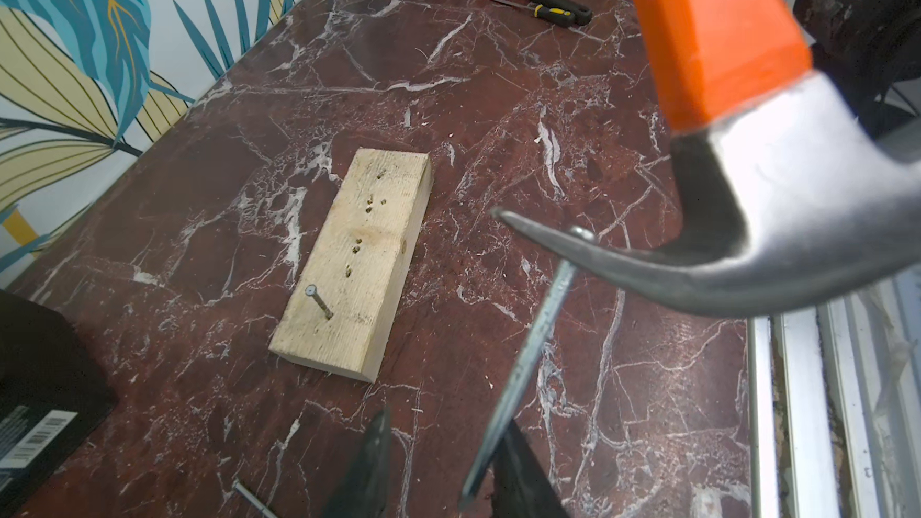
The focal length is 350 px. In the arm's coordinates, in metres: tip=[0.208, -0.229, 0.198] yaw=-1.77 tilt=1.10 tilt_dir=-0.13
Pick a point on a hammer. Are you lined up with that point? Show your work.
Hammer: at (808, 208)
Going straight down, the gripper lands at: (475, 465)
Gap right in the image ≈ 0.074 m
Gap up in the image ≈ 0.025 m
Image right, in the arm's axes = (cos(yaw), sin(yaw)) = (cos(-1.77), sin(-1.77)) = (-0.198, -0.980)
Image up, in the arm's axes = (-sin(yaw), cos(yaw)) = (0.980, -0.198)
Move = gap right × image right + gap up × image up = 0.074 × (-0.198, -0.980) + 0.025 × (0.980, -0.198) = (0.010, -0.077) m
Target = tip + move = (0.208, -0.229) + (0.010, -0.077) = (0.218, -0.306) m
Distance to move = √(0.010² + (-0.077)²) = 0.078 m
Lined up (within 0.02 m)? 0.078 ≥ 0.02, so no
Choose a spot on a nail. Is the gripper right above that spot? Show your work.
Nail: at (312, 289)
Going straight down, the gripper lands at: (475, 465)
Gap right in the image ≈ -0.103 m
Gap up in the image ≈ 0.092 m
Image right, in the arm's axes = (cos(yaw), sin(yaw)) = (cos(-1.77), sin(-1.77)) = (-0.198, -0.980)
Image up, in the arm's axes = (-sin(yaw), cos(yaw)) = (0.980, -0.198)
Move = gap right × image right + gap up × image up = -0.103 × (-0.198, -0.980) + 0.092 × (0.980, -0.198) = (0.111, 0.083) m
Target = tip + move = (0.208, -0.229) + (0.111, 0.083) = (0.319, -0.146) m
Distance to move = √(0.111² + 0.083²) = 0.139 m
Lined up (within 0.02 m)? 0.139 ≥ 0.02, so no
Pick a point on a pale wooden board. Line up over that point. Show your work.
Pale wooden board: at (389, 178)
Going straight down, the gripper lands at: (475, 465)
Gap right in the image ≈ -0.069 m
Gap up in the image ≈ 0.221 m
Image right, in the arm's axes = (cos(yaw), sin(yaw)) = (cos(-1.77), sin(-1.77)) = (-0.198, -0.980)
Image up, in the arm's axes = (-sin(yaw), cos(yaw)) = (0.980, -0.198)
Move = gap right × image right + gap up × image up = -0.069 × (-0.198, -0.980) + 0.221 × (0.980, -0.198) = (0.230, 0.024) m
Target = tip + move = (0.208, -0.229) + (0.230, 0.024) = (0.438, -0.205) m
Distance to move = √(0.230² + 0.024²) = 0.231 m
Lined up already (within 0.02 m)? 0.231 ≥ 0.02, so no
